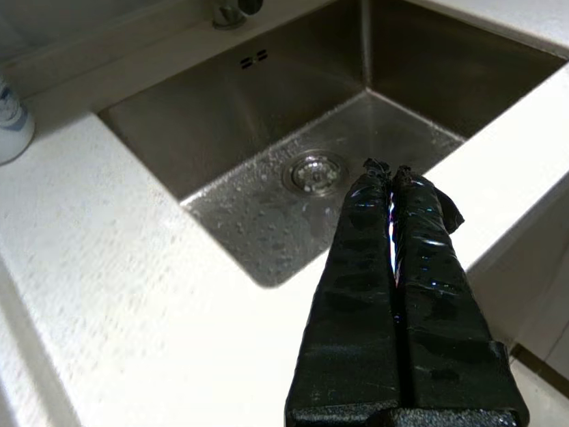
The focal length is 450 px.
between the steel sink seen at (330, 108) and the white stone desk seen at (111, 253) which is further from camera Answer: The steel sink.
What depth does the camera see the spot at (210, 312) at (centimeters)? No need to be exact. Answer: 37 centimeters.
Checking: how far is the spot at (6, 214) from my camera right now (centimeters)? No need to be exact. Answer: 50 centimeters.
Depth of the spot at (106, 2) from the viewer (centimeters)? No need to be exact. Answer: 66 centimeters.
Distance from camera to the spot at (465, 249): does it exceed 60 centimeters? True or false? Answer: False.
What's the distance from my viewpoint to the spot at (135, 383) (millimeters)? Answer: 344 millimeters.
